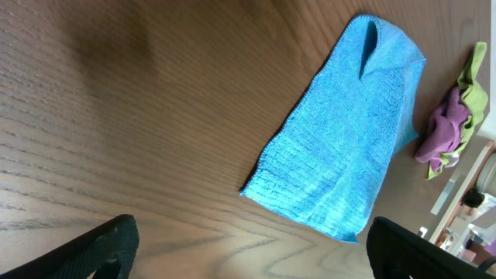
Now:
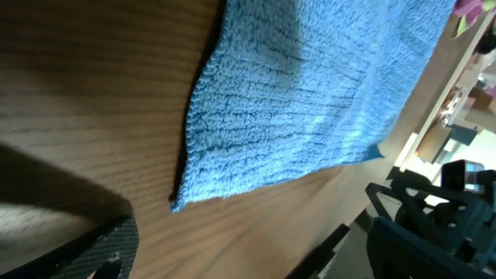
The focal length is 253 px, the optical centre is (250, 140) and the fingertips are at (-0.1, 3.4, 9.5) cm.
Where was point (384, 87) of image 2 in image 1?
[357, 186]
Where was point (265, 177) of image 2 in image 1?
[278, 206]
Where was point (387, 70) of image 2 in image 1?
[360, 175]
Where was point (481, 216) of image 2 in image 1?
out of view
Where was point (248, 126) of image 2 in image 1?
[280, 169]
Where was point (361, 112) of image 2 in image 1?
[342, 199]
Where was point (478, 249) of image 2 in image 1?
out of view
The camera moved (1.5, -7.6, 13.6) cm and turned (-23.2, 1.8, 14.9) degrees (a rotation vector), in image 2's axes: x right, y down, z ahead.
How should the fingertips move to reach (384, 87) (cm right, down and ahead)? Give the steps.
Match in image 1: (357, 186)
Lens distortion: small
Corrected for the turn = (357, 186) rotated by (23.2, -1.8, -14.9) degrees = (346, 54)
Parallax in x = 346 - 384 = -38 px
Pixels from centre = 346 - 250 = 96 px
Depth = (focal length * move right - pixels from centre * move ahead) / parallax = (253 * 1.5 - 96 * 13.6) / (-38) = (379.5 - 1305.6) / (-38) = -926.1 / (-38) = 24.4 cm
Right of the camera = (x - centre x) * depth / focal length = (384 - 250) * 24.4 / 253 = 12.9 cm
Down from the camera = (y - centre y) * depth / focal length = (87 - 140) * 24.4 / 253 = -5.1 cm
From the fingertips = (right, down, depth) - fingertips = (12.9, -5.1, 24.4) - (-0.1, 3.4, 9.5) = (13.0, -8.5, 14.9) cm
Between the fingers? no
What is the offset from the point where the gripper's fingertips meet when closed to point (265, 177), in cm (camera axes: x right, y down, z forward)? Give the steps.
Match in image 1: (278, 206)
Lens distortion: small
Corrected for the turn = (278, 206) rotated by (23.2, -1.8, -14.9) degrees = (272, 95)
Parallax in y = 95 - 177 = -82 px
Pixels from centre = 95 - 140 = -45 px
Depth = (focal length * move down - pixels from centre * move ahead) / parallax = (253 * (-7.6) - (-45) * 13.6) / (-82) = (-1922.8 - (-612)) / (-82) = -1310.8 / (-82) = 16.0 cm
Right of the camera = (x - centre x) * depth / focal length = (265 - 250) * 16.0 / 253 = 0.9 cm
Down from the camera = (y - centre y) * depth / focal length = (177 - 140) * 16.0 / 253 = 2.3 cm
From the fingertips = (right, down, depth) - fingertips = (0.9, 2.3, 16.0) - (-0.1, 3.4, 9.5) = (1.0, -1.1, 6.5) cm
Between the fingers? no
